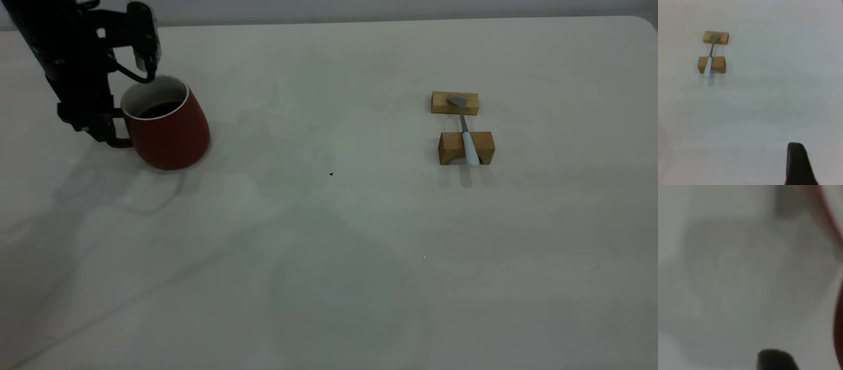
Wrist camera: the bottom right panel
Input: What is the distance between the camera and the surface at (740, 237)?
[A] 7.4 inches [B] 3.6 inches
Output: A
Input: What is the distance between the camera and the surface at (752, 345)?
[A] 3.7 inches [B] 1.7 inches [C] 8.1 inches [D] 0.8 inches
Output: C
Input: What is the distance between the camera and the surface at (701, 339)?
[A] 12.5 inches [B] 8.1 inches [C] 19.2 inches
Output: B
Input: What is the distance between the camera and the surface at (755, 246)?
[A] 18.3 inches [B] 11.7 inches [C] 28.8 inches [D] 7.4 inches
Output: D
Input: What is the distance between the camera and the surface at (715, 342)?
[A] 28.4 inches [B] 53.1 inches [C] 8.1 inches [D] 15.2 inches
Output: C
